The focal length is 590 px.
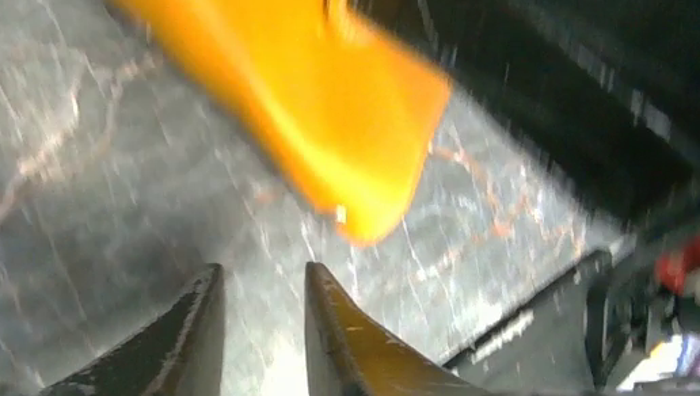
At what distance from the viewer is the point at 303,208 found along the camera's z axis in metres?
0.17

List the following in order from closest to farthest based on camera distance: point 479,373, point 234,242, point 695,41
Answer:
point 695,41, point 234,242, point 479,373

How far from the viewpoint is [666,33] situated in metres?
0.11

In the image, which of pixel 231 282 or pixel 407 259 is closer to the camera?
pixel 231 282

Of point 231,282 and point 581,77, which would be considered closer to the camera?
point 581,77

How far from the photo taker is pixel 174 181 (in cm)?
13.7

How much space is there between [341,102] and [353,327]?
0.07m

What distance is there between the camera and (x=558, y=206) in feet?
0.91

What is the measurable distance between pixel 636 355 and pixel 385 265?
227 millimetres

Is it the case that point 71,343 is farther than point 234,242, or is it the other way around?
point 234,242

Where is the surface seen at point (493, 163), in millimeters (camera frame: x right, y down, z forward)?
(53, -13, 234)

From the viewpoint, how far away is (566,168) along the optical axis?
0.13 metres

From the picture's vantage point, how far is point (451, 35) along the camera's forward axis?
0.435 ft

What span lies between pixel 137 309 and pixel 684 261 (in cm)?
11.6

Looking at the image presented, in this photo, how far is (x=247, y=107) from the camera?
0.13m

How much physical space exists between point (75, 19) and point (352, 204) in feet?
0.26

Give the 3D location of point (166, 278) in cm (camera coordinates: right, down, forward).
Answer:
(-4.5, 2.0, 13.9)

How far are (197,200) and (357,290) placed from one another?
69 mm

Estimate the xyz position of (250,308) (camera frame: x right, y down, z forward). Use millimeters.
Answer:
(-28, 31, 160)

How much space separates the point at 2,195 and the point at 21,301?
0.02 metres

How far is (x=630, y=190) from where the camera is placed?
0.13m

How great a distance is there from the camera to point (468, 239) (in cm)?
23.1

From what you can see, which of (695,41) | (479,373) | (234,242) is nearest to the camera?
(695,41)
